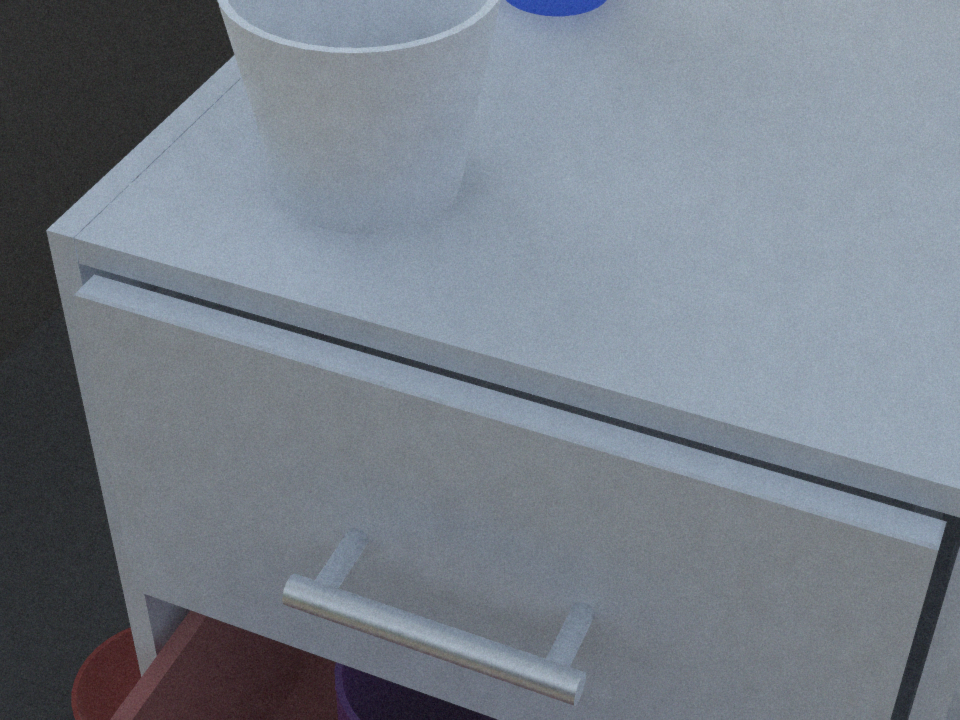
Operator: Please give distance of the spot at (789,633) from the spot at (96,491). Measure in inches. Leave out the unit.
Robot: 29.2
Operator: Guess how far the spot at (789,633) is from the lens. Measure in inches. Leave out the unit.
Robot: 19.2
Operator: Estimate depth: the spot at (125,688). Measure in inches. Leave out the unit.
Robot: 38.9
